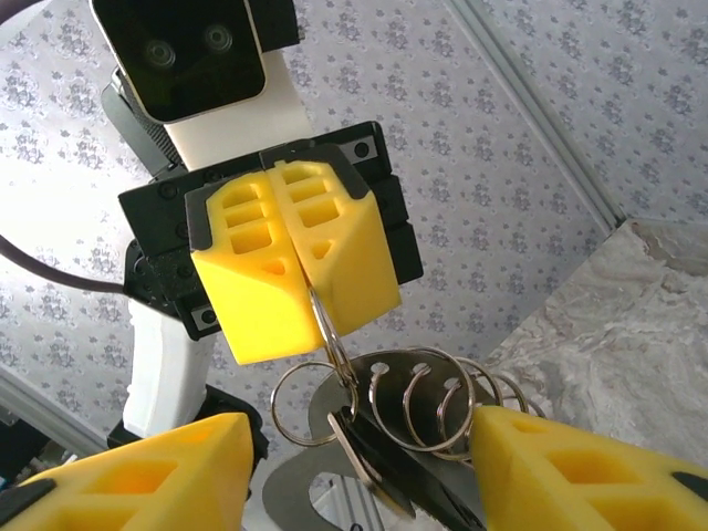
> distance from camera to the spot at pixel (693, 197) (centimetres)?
The spot at pixel (693, 197) appears at a camera distance of 69.1 cm.
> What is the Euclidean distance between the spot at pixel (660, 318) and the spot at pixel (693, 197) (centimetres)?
The Euclidean distance from the spot at pixel (660, 318) to the spot at pixel (693, 197) measures 22.1 cm.
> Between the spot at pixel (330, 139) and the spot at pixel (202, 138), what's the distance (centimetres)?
Between the spot at pixel (330, 139) and the spot at pixel (202, 138), the distance is 4.8 cm.
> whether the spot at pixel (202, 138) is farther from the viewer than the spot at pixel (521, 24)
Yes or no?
No
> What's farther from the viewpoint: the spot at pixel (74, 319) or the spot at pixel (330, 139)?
Of the spot at pixel (74, 319) and the spot at pixel (330, 139), the one farther from the camera is the spot at pixel (74, 319).
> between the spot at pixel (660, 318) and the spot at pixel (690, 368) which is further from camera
In terms of distance to the camera, between the spot at pixel (660, 318) and the spot at pixel (690, 368) the larger belongs to the spot at pixel (660, 318).
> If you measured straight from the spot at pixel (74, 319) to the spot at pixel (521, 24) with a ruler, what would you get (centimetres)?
The real-world distance between the spot at pixel (74, 319) and the spot at pixel (521, 24) is approximately 90.4 cm.
